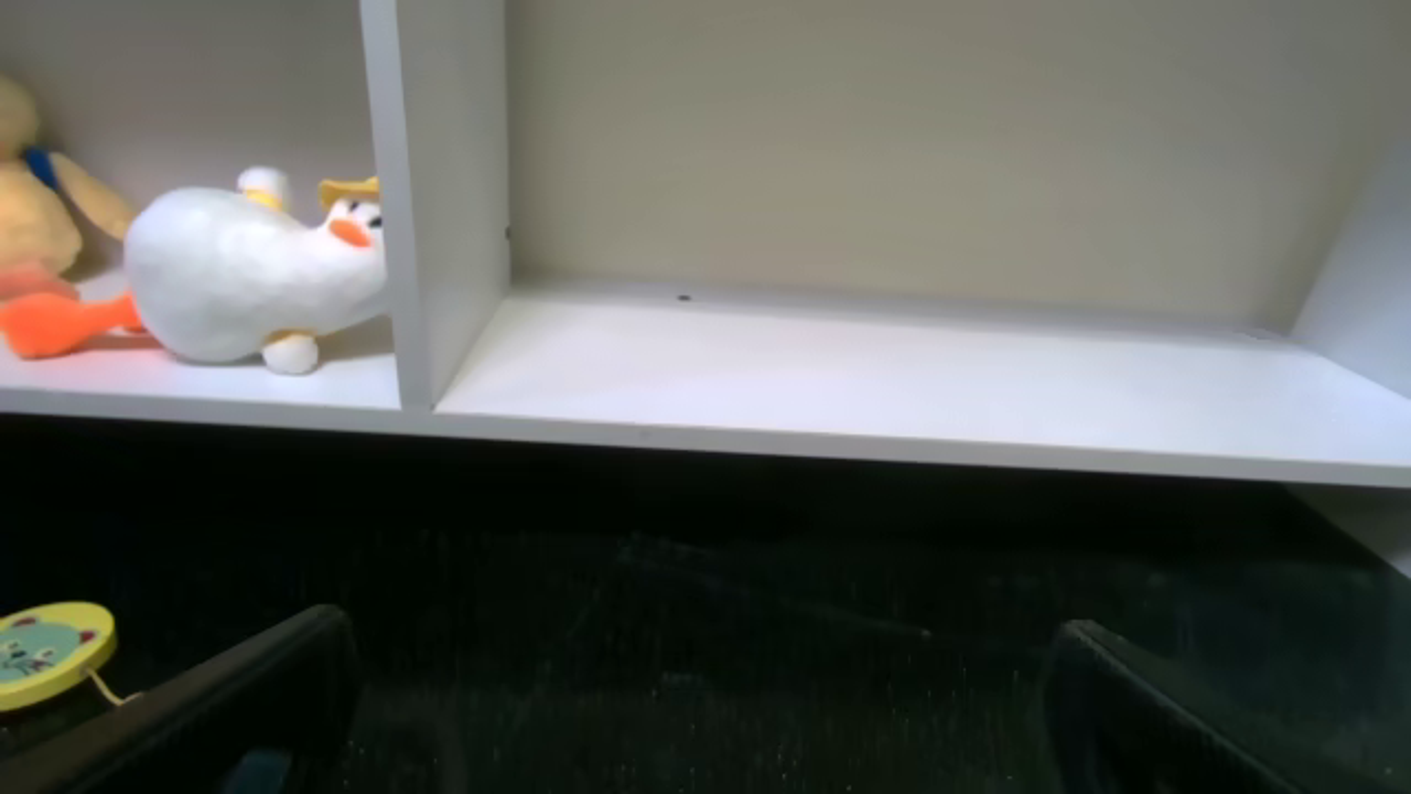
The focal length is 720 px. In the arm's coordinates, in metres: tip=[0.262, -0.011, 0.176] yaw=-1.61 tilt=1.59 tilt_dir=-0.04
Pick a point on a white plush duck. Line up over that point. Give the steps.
White plush duck: at (252, 283)
Spot straight below the gripper: below the picture
Offset right in the picture ≈ -0.199 m
Offset up in the picture ≈ 0.226 m
Picture right, in the arm's axes = (cos(yaw), sin(yaw)) = (cos(-1.61), sin(-1.61)) = (-0.039, -0.999)
Picture up, in the arm's axes = (-sin(yaw), cos(yaw)) = (0.999, -0.039)
Move = offset right × picture right + offset up × picture up = -0.199 × (-0.039, -0.999) + 0.226 × (0.999, -0.039) = (0.234, 0.190) m
Goal = tip + move = (0.262, -0.011) + (0.234, 0.190) = (0.496, 0.179) m
Length of the move = √(0.234² + 0.190²) = 0.301 m
Already lined up (within 0.02 m)? 0.301 ≥ 0.02, so no
